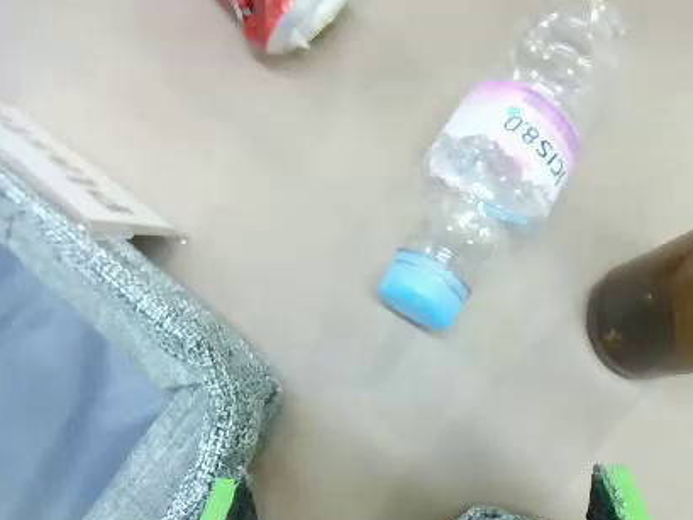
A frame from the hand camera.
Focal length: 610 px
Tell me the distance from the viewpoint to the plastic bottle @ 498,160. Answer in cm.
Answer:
Close to 21.9 centimeters.
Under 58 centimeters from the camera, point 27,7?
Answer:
yes
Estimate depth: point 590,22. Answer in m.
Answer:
Roughly 0.290 meters from the viewpoint.
